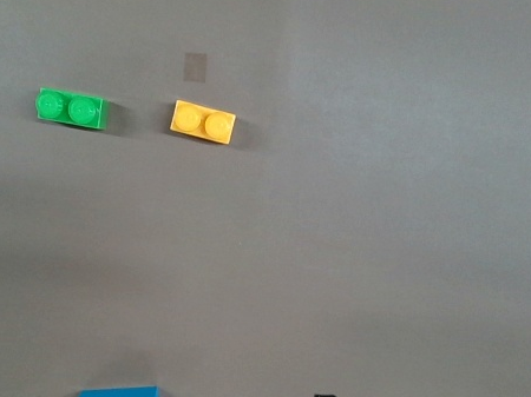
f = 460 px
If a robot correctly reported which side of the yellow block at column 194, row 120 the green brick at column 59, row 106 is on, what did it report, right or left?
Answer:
Left.
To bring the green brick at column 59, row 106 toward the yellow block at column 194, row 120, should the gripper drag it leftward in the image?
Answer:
No.
